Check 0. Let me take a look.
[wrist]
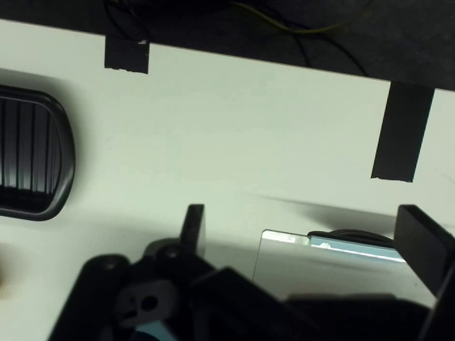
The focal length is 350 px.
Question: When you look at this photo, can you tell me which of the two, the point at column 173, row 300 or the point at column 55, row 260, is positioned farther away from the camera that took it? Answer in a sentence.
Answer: Of the point at column 173, row 300 and the point at column 55, row 260, the one with the larger depth is the point at column 55, row 260.

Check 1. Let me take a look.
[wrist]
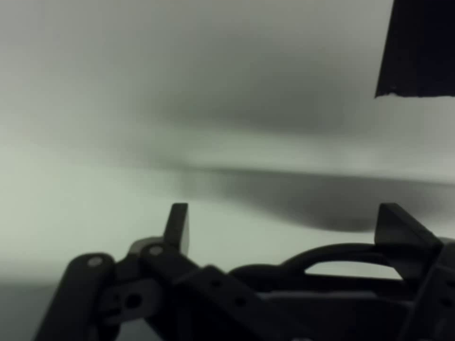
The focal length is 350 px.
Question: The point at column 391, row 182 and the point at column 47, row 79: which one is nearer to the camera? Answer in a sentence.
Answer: Looking at the point at column 391, row 182 and the point at column 47, row 79, the camera sits closer to the point at column 47, row 79.

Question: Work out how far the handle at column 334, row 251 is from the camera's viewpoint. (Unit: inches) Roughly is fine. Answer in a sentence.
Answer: From where the picture was taken, the handle at column 334, row 251 is about 7 inches away.

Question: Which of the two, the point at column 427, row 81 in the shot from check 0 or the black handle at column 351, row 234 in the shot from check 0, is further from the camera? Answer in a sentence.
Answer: Between the black handle at column 351, row 234 in the shot from check 0 and the point at column 427, row 81 in the shot from check 0, the one that lies farther from the camera is the point at column 427, row 81 in the shot from check 0.

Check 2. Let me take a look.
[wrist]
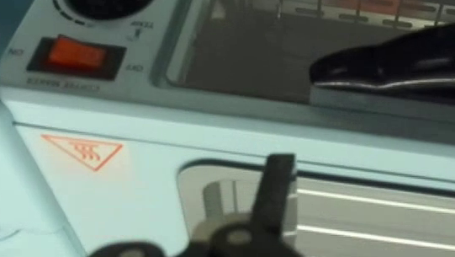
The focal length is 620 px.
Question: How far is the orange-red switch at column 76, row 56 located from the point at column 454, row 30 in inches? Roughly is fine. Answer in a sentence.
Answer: Measured point to point, the orange-red switch at column 76, row 56 and the point at column 454, row 30 are 5 inches apart.

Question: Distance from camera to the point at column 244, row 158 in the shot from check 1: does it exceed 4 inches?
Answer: Yes.

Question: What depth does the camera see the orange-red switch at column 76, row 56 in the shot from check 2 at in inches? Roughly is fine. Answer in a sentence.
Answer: Looking through the camera, the orange-red switch at column 76, row 56 in the shot from check 2 is about 10 inches away.

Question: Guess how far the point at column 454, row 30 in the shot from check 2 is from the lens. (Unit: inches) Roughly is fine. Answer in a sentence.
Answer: Along the camera's viewing axis, the point at column 454, row 30 in the shot from check 2 is 8 inches out.

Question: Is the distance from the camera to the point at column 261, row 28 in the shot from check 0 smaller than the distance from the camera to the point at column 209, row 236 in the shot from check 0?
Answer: No.

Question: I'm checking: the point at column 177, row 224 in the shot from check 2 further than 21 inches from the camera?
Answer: No.

